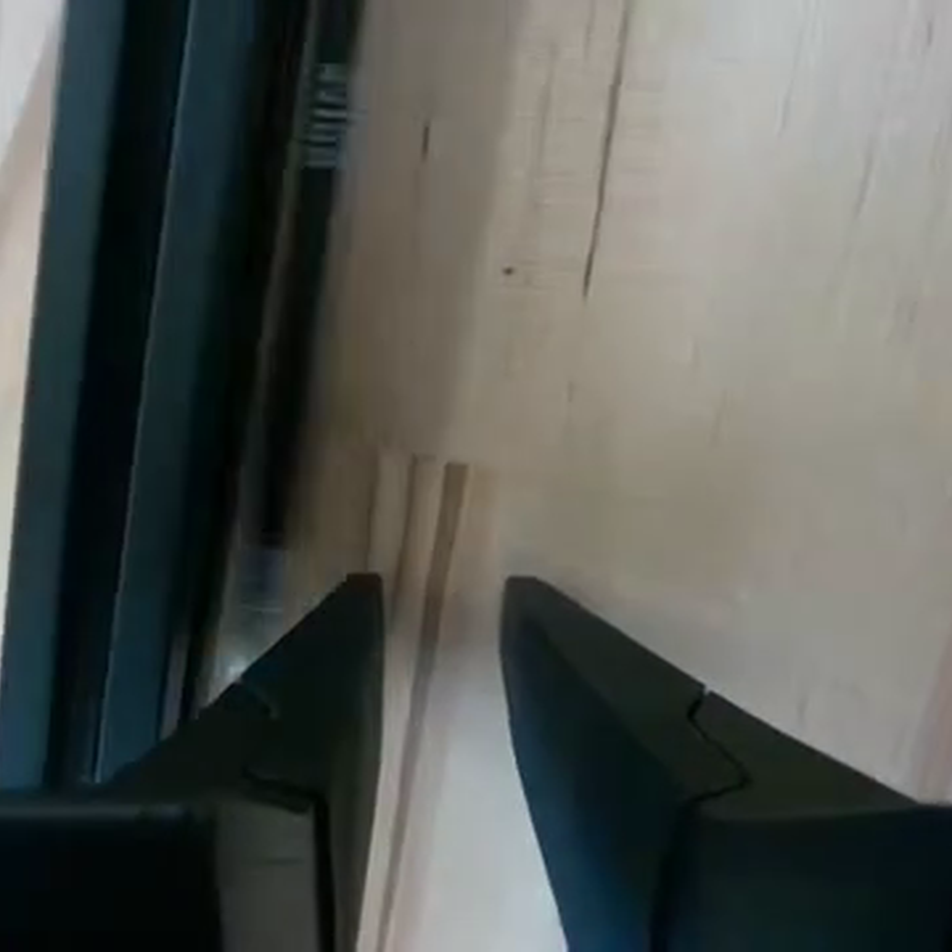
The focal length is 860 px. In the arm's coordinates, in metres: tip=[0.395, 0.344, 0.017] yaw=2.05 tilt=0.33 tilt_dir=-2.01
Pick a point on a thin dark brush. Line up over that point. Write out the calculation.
Thin dark brush: pixel (292, 347)
Going straight down, the gripper lands at: (452, 631)
Gap right in the picture ≈ -0.016 m
Gap up in the picture ≈ 0.035 m
Picture right, in the arm's axes = (cos(yaw), sin(yaw)) = (cos(2.05), sin(2.05)) = (-0.461, 0.887)
Picture up, in the arm's axes = (-sin(yaw), cos(yaw)) = (-0.887, -0.461)
Move = gap right × picture right + gap up × picture up = -0.016 × (-0.461, 0.887) + 0.035 × (-0.887, -0.461) = (-0.024, -0.030) m
Goal = tip + move = (0.395, 0.344) + (-0.024, -0.030) = (0.371, 0.314) m
Length of the move = √((-0.024)² + (-0.030)²) = 0.038 m
Lined up before moving (within 0.02 m)? 0.038 ≥ 0.02, so no
